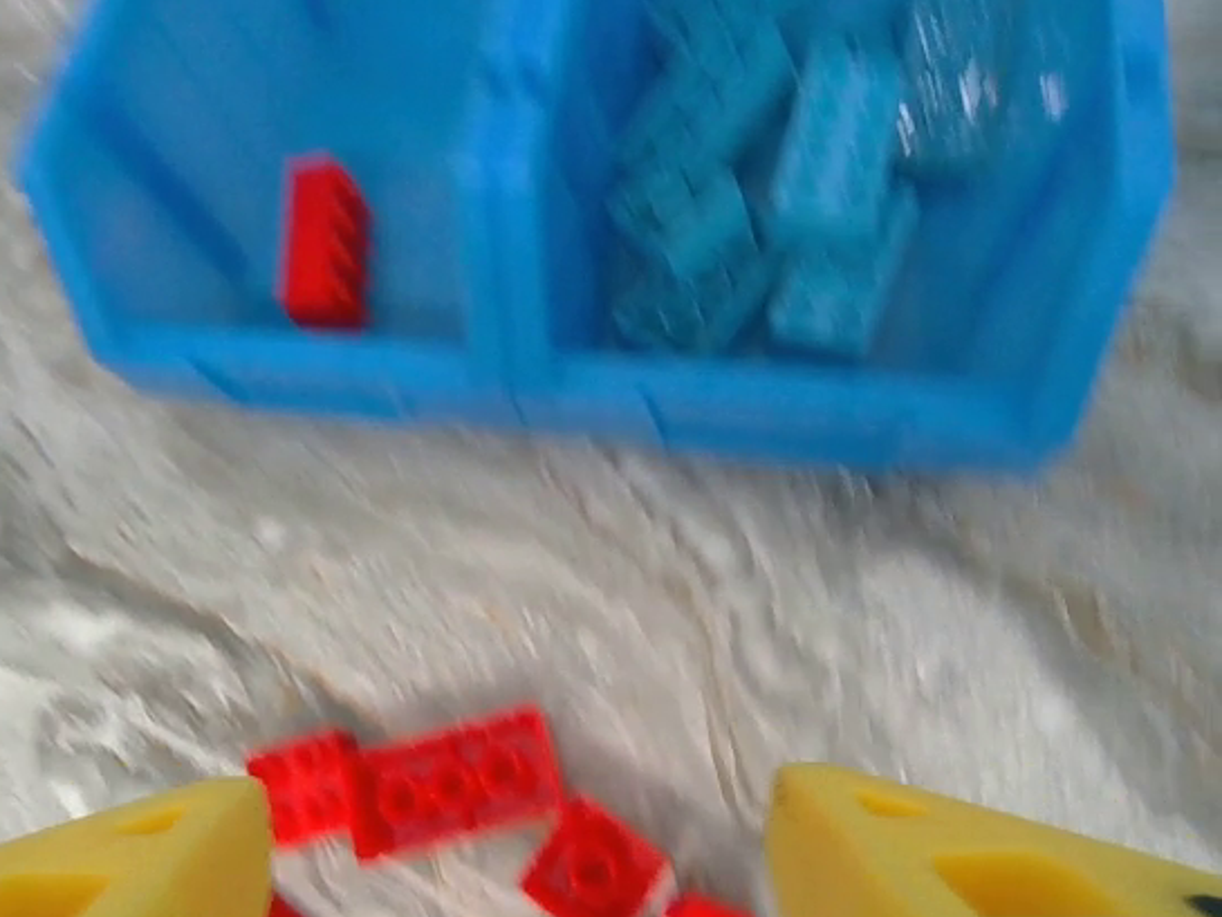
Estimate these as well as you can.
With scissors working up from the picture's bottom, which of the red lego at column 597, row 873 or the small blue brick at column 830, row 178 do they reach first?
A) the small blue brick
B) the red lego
B
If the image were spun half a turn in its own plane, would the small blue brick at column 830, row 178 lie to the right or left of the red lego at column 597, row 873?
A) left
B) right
A
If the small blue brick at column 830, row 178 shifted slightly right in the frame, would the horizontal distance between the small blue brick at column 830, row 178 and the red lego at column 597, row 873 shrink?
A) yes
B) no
B
